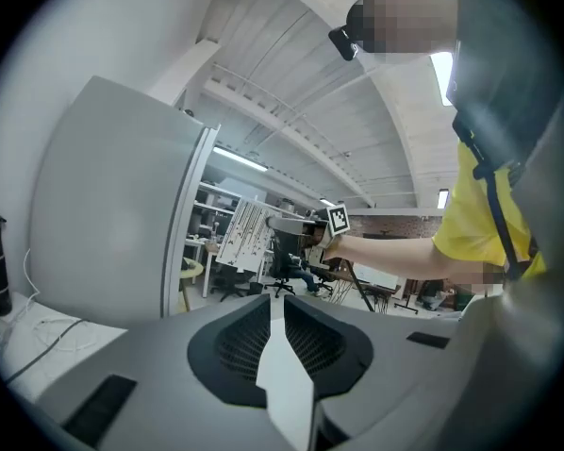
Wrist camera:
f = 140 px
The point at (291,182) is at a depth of 4.183 m.
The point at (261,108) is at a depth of 1.745 m.
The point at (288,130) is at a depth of 2.055 m.
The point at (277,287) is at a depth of 3.007 m.
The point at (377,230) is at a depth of 4.222 m.
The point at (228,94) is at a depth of 1.432 m.
